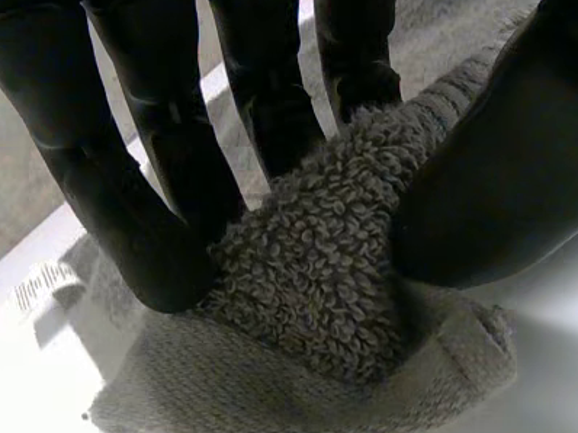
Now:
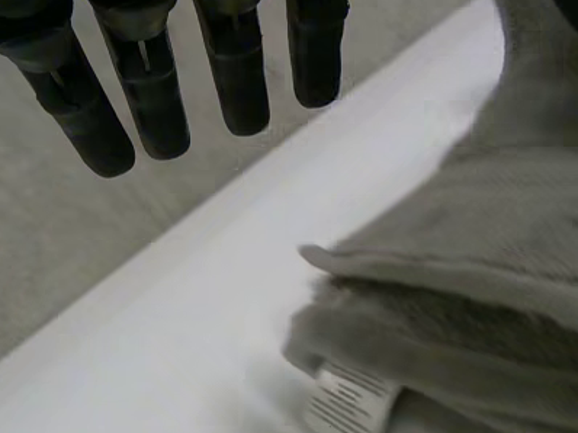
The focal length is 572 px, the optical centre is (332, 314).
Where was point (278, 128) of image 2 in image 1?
out of view
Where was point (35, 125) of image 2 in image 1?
out of view
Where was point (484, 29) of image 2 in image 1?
out of view
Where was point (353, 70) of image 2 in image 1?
out of view
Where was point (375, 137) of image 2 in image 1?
out of view
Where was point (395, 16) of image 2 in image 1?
out of view
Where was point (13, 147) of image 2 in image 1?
out of view
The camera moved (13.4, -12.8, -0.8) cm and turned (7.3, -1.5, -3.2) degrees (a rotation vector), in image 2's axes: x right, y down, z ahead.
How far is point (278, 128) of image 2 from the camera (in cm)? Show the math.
Same point in image 1: out of view, so can't triangulate
Depth by eye ≈ 71.2 cm
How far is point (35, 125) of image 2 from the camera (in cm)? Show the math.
Same point in image 1: out of view, so can't triangulate
Depth by eye ≈ 58.5 cm
